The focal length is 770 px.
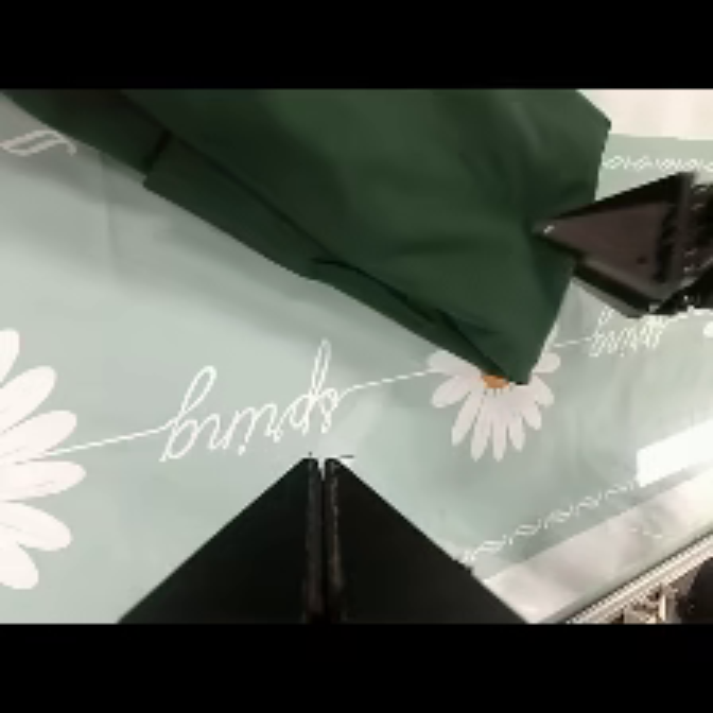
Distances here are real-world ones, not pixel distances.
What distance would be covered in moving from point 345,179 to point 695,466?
409mm

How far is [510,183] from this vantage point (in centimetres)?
41.6

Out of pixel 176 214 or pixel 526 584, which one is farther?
pixel 526 584

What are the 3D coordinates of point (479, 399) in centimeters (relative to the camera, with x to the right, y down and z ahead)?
(8.4, 1.8, 43.9)

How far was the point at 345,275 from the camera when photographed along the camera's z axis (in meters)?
0.371

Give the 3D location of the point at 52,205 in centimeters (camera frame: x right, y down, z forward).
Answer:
(-10.3, -6.1, 28.3)

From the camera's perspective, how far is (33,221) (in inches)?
10.97

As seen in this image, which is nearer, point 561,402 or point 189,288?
point 189,288

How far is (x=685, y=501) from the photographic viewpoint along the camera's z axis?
1.948 feet

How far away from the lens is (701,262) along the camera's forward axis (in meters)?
0.345

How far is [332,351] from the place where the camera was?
0.370 m

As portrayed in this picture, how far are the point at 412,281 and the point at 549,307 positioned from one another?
0.316ft

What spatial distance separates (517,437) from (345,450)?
13.4cm

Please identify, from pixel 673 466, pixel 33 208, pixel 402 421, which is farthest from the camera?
pixel 673 466

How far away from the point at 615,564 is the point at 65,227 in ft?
1.424

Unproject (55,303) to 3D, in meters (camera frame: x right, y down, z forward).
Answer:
(-0.103, -0.024, 0.285)

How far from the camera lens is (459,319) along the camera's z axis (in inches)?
15.98

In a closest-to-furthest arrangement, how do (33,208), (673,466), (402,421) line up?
(33,208) < (402,421) < (673,466)

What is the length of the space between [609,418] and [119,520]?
351mm

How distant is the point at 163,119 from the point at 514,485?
0.959 ft

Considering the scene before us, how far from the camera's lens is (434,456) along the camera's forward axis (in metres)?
0.418

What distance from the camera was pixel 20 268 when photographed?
27.7 centimetres
